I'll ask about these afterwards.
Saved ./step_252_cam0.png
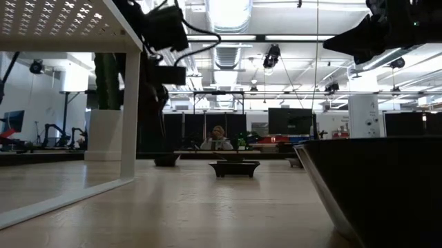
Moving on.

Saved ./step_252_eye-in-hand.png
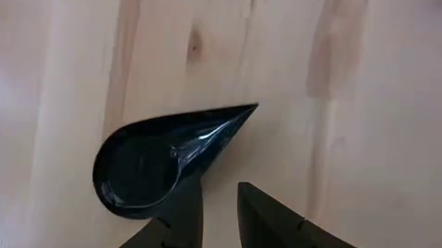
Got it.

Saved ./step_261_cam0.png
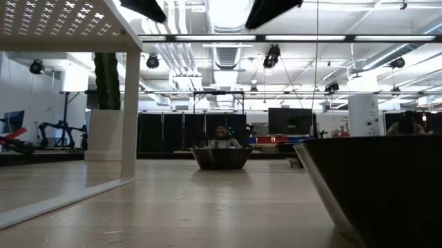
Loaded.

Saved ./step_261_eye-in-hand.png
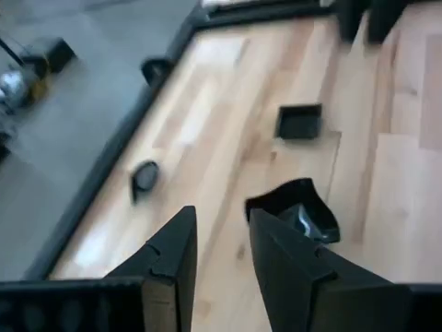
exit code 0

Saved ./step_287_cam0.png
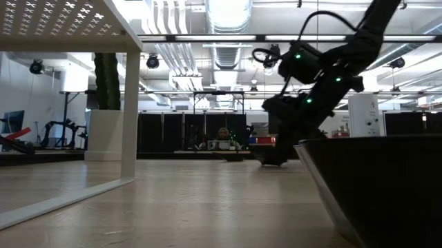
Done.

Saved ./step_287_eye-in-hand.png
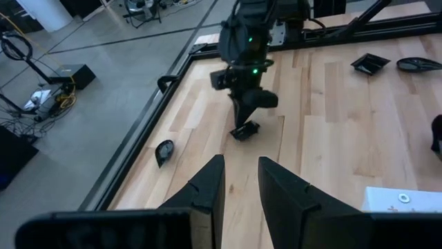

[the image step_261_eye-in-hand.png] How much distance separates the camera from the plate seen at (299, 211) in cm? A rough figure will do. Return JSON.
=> {"value_cm": 35}
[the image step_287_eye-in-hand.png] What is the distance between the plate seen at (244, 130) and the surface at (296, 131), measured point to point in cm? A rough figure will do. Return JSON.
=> {"value_cm": 11}
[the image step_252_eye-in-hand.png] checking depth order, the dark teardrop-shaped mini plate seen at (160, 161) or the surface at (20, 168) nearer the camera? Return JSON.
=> {"value": "dark teardrop-shaped mini plate seen at (160, 161)"}
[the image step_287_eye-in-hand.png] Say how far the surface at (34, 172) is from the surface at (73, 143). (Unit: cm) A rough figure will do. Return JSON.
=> {"value_cm": 41}
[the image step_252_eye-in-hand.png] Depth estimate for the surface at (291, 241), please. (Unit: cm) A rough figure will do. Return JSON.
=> {"value_cm": 6}
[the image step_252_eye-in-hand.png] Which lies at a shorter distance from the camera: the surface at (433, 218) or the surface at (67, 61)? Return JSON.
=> {"value": "surface at (433, 218)"}
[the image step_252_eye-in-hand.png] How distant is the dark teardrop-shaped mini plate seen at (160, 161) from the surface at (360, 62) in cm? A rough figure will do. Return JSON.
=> {"value_cm": 11}
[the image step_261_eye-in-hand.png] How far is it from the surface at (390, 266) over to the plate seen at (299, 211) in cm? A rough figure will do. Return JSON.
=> {"value_cm": 10}
